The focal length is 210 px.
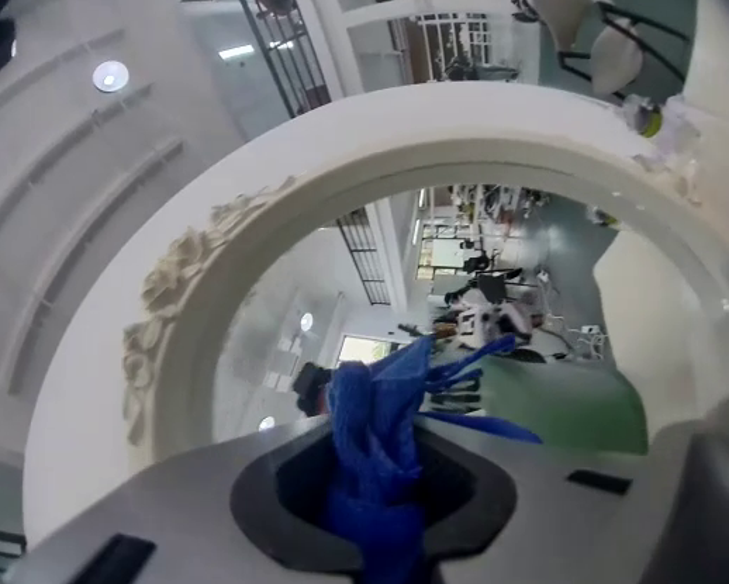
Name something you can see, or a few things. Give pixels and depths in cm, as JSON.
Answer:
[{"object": "blue cloth", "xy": [377, 463], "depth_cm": 7.4}]

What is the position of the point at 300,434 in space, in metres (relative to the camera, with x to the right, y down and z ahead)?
(-0.028, 0.060, 0.078)

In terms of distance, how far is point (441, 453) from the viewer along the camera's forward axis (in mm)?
66

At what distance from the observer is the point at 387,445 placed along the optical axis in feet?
0.265

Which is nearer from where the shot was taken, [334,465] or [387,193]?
[334,465]

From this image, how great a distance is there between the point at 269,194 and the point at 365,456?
25.3 centimetres

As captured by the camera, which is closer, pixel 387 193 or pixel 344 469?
pixel 344 469

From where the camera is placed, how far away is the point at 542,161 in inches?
7.48

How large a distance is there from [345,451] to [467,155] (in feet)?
0.995

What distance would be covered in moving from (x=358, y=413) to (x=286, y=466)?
37 millimetres

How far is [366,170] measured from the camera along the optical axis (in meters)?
0.235

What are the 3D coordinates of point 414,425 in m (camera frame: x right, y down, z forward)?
(0.023, 0.062, 0.086)

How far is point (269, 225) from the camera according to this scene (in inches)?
8.69

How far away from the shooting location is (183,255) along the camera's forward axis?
174 mm

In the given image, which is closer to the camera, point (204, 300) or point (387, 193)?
point (204, 300)

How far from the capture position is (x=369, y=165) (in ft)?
0.757

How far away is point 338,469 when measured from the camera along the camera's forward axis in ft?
0.260

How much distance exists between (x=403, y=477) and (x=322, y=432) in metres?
0.040
